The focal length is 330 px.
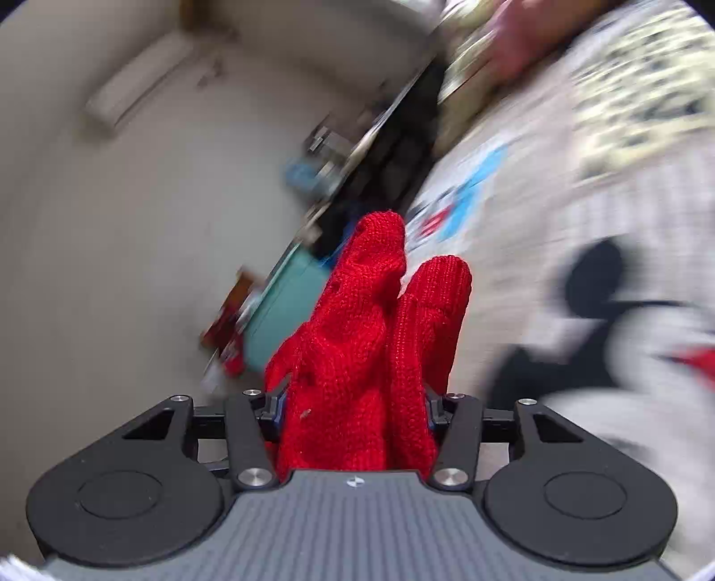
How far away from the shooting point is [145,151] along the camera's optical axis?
155.4 centimetres

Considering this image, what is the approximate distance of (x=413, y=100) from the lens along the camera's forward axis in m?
1.756

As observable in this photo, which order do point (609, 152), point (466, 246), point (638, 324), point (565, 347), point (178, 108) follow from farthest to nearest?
point (178, 108), point (466, 246), point (609, 152), point (565, 347), point (638, 324)

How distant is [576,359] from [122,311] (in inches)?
73.09

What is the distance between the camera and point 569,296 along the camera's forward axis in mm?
182

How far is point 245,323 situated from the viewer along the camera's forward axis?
1.123m

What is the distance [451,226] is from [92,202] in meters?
1.998

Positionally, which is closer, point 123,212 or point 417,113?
point 123,212

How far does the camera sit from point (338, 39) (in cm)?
156.6

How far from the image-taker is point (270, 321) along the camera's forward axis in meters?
1.169

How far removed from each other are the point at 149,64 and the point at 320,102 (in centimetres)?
123.7

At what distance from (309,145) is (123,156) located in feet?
3.843

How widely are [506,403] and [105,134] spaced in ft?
7.897

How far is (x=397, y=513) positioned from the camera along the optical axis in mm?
45

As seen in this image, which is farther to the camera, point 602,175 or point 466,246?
point 466,246

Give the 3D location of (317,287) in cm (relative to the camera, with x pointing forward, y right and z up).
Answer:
(123.1, -13.9, 5.9)

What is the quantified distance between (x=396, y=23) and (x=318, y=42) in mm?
633

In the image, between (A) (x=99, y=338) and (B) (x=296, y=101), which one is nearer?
(A) (x=99, y=338)

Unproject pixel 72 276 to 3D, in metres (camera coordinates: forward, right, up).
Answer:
(1.359, -1.577, 0.149)

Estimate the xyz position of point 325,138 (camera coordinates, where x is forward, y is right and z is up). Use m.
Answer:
(1.520, -0.147, 0.824)

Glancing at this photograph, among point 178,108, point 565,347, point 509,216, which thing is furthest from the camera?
point 178,108

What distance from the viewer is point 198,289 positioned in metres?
1.582

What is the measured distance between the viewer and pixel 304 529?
0.041 m
